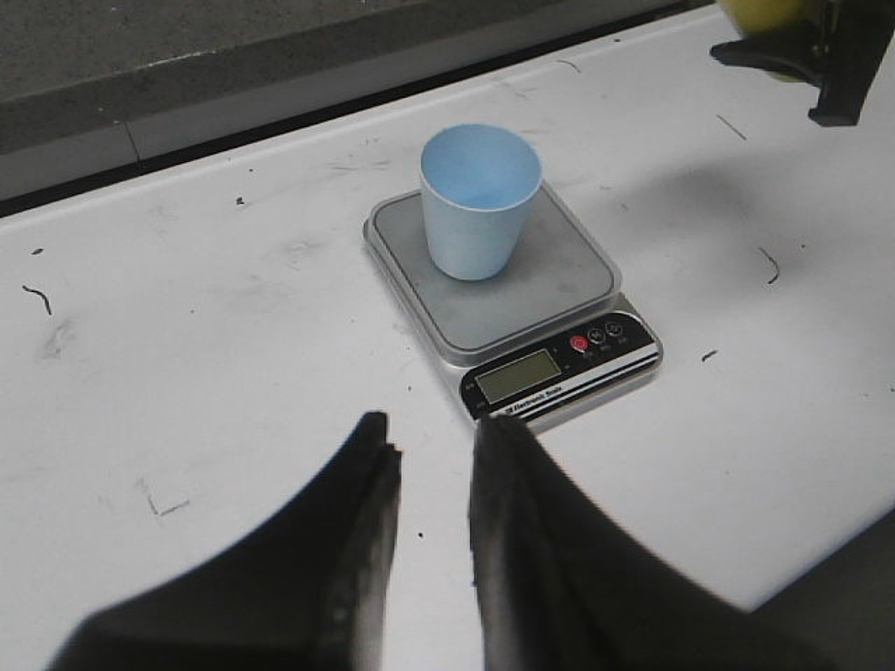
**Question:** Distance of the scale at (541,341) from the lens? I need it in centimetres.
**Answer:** Approximately 45 centimetres

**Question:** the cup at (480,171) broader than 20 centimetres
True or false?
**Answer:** False

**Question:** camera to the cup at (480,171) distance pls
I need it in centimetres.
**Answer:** Approximately 45 centimetres

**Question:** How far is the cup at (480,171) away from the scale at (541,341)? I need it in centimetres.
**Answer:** Approximately 12 centimetres

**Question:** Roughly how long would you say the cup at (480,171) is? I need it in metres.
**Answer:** Approximately 0.10 metres

